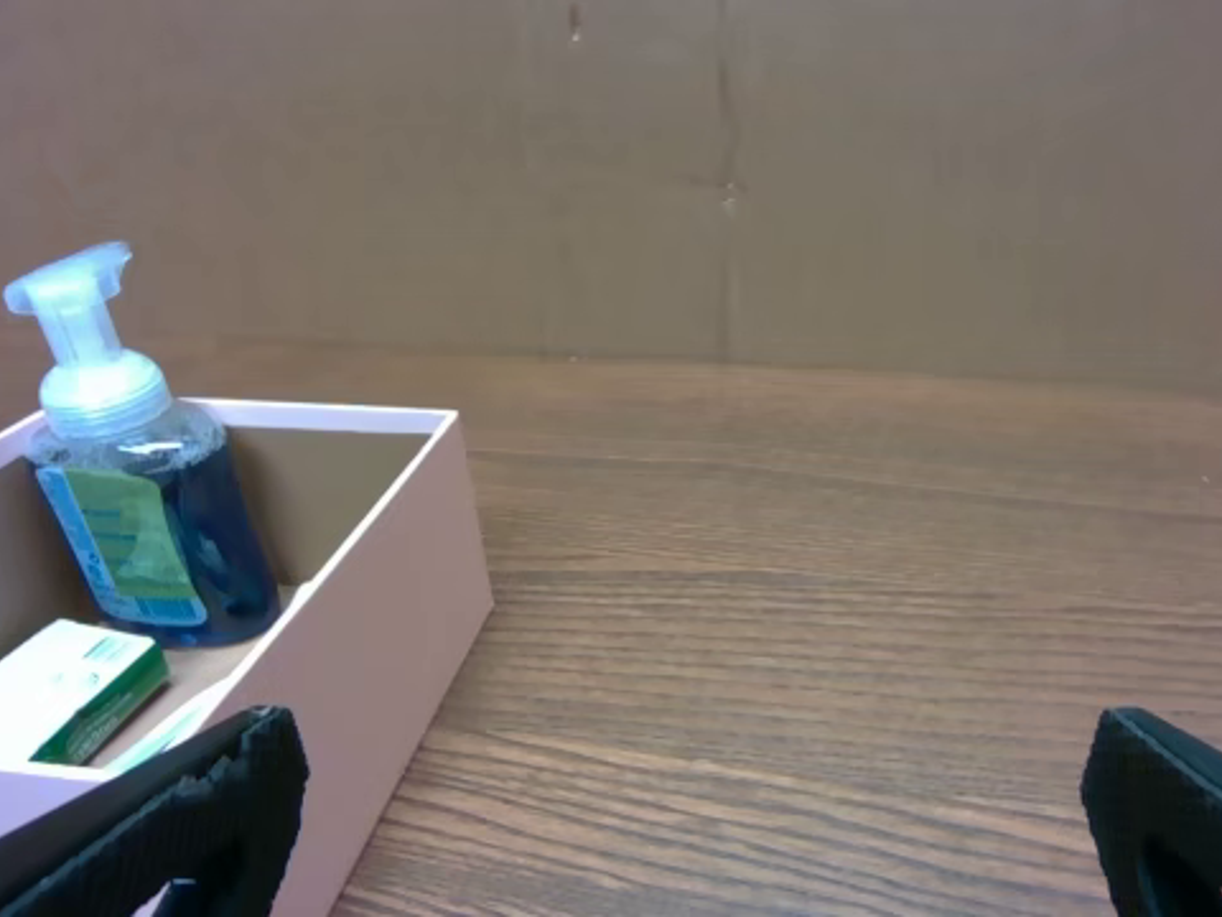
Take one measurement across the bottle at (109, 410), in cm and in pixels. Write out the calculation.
Actual span ≈ 16.8 cm
Edge pixels: (41, 271), (222, 642)
Apparent span = √((222 − 41)² + (642 − 271)²) = 413 px
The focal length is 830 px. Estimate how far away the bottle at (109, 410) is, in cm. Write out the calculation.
Depth = focal length × actual span / apparent span = 830 × 16.8 / 413 = 33.8 cm
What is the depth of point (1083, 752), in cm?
31.0
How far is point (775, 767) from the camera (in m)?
0.31
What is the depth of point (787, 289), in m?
0.60
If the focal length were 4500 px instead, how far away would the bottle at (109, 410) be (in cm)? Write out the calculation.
Depth = focal length × actual span / apparent span = 4500 × 16.8 / 413 = 183.1 cm
